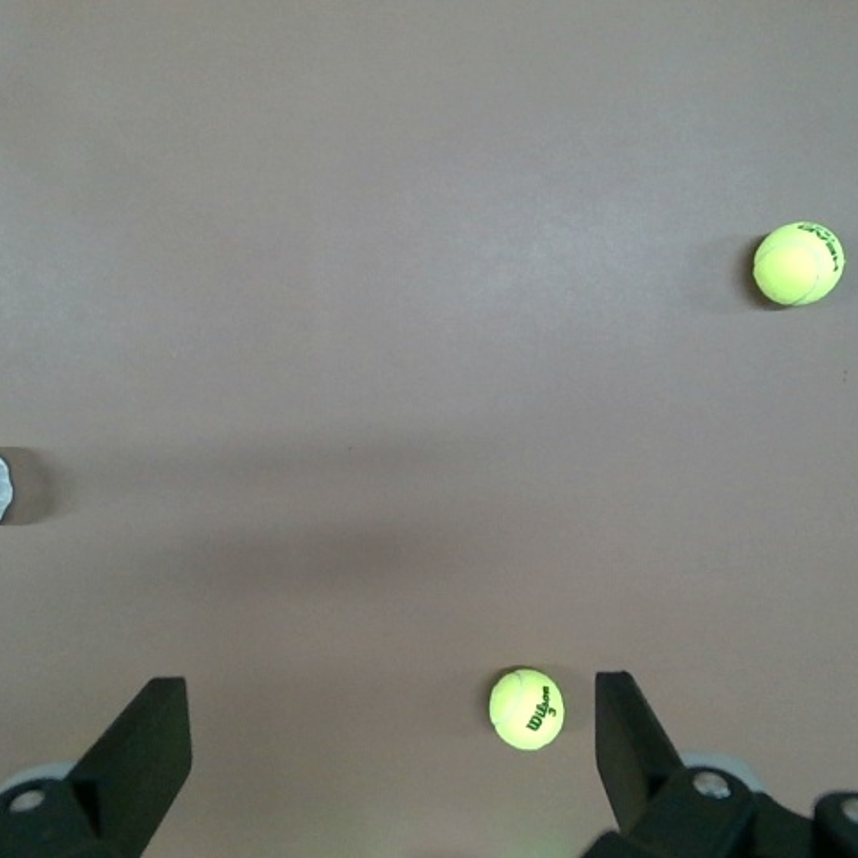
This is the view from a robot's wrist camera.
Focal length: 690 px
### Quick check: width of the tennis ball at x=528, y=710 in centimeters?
6.7

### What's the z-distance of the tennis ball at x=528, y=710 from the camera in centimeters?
61.6

